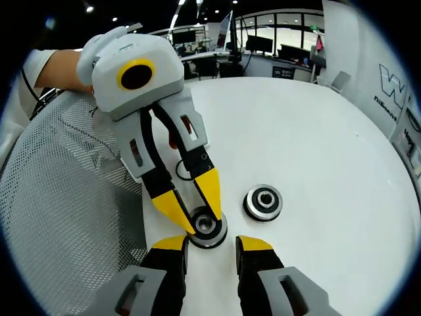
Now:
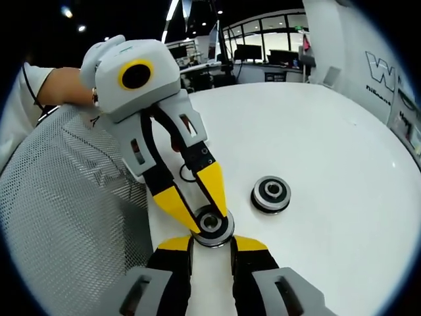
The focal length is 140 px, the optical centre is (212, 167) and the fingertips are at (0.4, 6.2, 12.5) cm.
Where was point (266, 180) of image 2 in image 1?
[260, 189]
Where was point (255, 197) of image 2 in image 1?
[247, 205]
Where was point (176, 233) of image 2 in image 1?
[171, 232]
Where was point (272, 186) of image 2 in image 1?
[264, 196]
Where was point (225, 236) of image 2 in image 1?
[218, 237]
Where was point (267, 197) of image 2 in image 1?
[259, 207]
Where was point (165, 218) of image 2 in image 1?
[161, 217]
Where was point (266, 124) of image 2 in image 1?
[268, 125]
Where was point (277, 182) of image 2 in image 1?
[271, 192]
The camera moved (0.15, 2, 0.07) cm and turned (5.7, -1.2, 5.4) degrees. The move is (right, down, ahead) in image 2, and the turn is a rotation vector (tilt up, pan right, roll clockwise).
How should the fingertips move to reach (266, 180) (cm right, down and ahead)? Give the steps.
Same point in image 1: (260, 189)
Lens distortion: small
Without the rotation = (260, 189) rotated by (-5.7, 1.2, -5.4) degrees = (267, 199)
Parallax in y = 199 - 180 = 19 px
Pixels from centre = 199 - 167 = 32 px
Depth = (focal length * move down - pixels from centre * move ahead) / parallax = (140 * 2 - 32 * 0.07) / 19 = (280 - 2.24) / 19 = 277.76 / 19 = 14.6 cm
Right of the camera ~ 6.0 cm
Down from the camera ~ 1.5 cm
From the fingertips = (right, down, depth) - fingertips = (6.0, 1.5, 14.6) - (0.4, 6.2, 12.5) = (5.6, -4.7, 2.1) cm
Between the fingers? no
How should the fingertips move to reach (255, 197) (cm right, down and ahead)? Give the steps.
Same point in image 1: (247, 205)
Lens distortion: small
Without the rotation = (247, 205) rotated by (-5.7, 1.2, -5.4) degrees = (256, 217)
Parallax in y = 217 - 197 = 20 px
Pixels from centre = 217 - 167 = 50 px
Depth = (focal length * move down - pixels from centre * move ahead) / parallax = (140 * 2 - 50 * 0.07) / 20 = (280 - 3.5) / 20 = 276.5 / 20 = 13.8 cm
Right of the camera ~ 4.5 cm
Down from the camera ~ 3.1 cm
From the fingertips = (right, down, depth) - fingertips = (4.5, 3.1, 13.8) - (0.4, 6.2, 12.5) = (4.1, -3.1, 1.3) cm
Between the fingers? no
